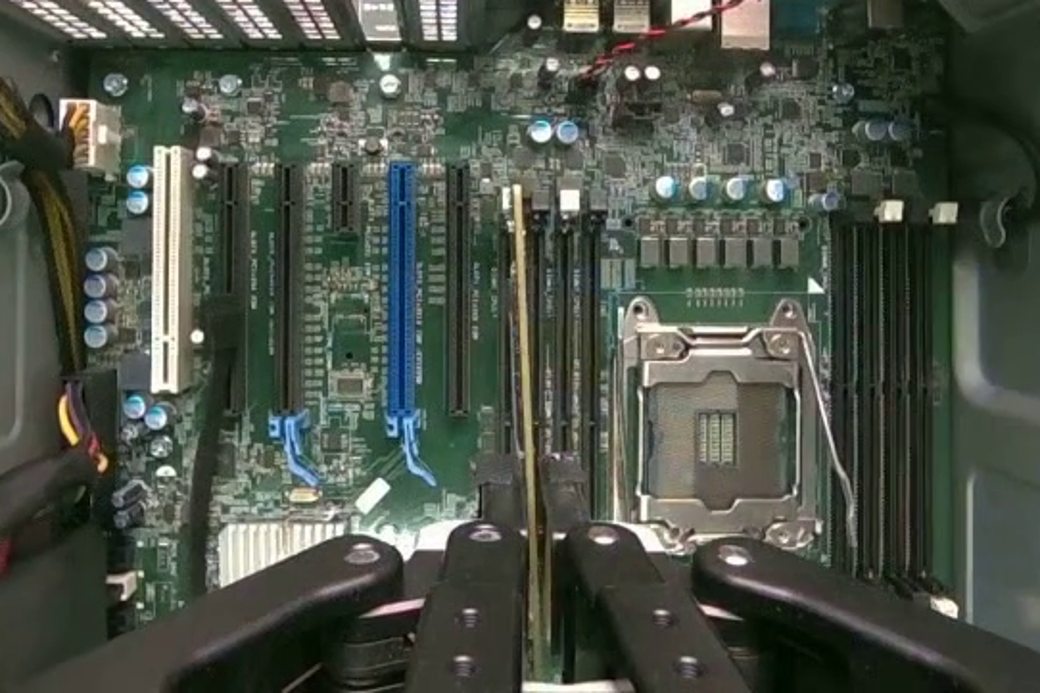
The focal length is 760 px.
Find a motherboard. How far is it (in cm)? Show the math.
Position in the image: (346, 350)
Endpoints: (86, 330), (945, 283)
Apparent span = √((945 - 86)² + (330 - 283)²) = 860 px
Real span ≈ 32.0 cm
Distance from the camera = focal length · real span / apparent span = 760 · 32.0 / 860 = 28.3 cm
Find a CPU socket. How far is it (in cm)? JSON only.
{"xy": [714, 425], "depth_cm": 28.0}
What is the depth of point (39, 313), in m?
0.26
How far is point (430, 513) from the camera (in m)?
0.28
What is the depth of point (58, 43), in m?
0.27
